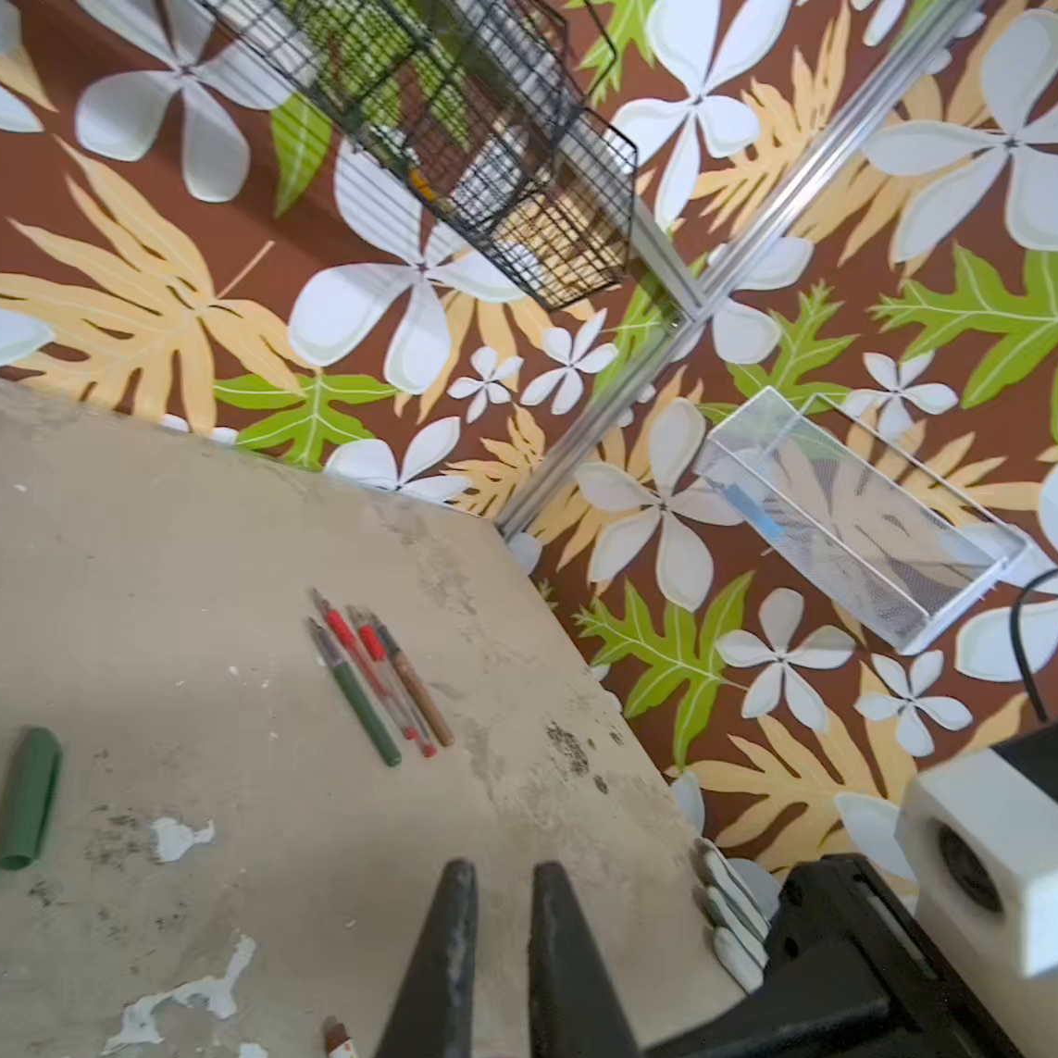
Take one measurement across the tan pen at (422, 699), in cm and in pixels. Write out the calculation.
True size ≈ 11.3 cm
Opposite edges: (375, 622), (451, 745)
Apparent size = √((451 − 375)² + (745 − 622)²) = 145 px
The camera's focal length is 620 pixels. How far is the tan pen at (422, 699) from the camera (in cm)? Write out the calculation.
Distance = focal length × true size ÷ apparent size = 620 × 11.3 ÷ 145 = 48.3 cm
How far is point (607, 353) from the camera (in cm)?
82.3
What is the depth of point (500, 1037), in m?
0.350
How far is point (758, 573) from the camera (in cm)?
74.8
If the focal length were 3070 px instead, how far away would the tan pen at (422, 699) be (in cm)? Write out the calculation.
Distance = focal length × true size ÷ apparent size = 3070 × 11.3 ÷ 145 = 239.2 cm
